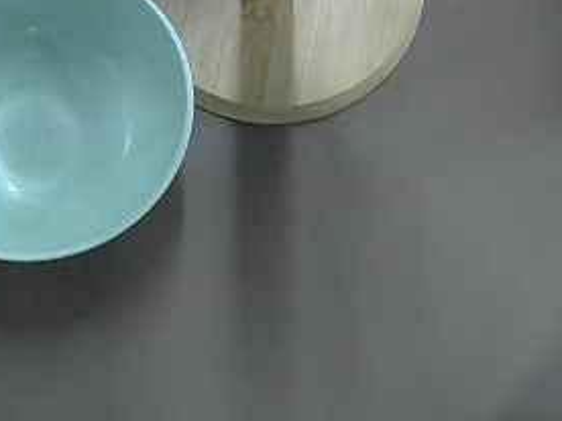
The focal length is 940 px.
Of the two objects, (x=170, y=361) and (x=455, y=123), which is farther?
(x=455, y=123)

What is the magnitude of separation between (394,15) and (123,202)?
163 millimetres

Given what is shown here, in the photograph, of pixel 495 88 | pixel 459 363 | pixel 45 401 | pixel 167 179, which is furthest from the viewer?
pixel 495 88

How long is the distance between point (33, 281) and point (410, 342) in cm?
17.1

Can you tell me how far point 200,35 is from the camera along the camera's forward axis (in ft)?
1.46

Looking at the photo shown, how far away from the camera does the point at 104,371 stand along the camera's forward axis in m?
0.42

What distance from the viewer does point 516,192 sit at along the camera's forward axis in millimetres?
461

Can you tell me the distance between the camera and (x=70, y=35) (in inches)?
16.52

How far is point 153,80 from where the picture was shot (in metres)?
0.41

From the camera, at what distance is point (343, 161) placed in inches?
17.83

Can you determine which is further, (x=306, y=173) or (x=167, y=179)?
(x=306, y=173)

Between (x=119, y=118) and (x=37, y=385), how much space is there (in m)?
0.12

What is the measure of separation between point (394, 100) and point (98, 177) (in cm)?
14.7

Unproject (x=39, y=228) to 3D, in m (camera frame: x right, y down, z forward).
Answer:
(-0.105, 0.009, 0.405)

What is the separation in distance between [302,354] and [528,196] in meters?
0.13

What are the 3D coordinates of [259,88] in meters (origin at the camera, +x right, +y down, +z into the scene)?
(-0.010, -0.057, 0.443)

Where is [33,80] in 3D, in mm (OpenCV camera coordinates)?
(-115, -61, 427)

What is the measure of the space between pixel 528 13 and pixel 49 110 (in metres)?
0.24

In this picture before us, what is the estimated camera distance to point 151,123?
1.344ft

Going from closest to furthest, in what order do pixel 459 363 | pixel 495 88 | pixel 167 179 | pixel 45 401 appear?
pixel 167 179, pixel 45 401, pixel 459 363, pixel 495 88

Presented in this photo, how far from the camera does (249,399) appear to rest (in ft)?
1.39

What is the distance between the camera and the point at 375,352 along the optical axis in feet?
1.43
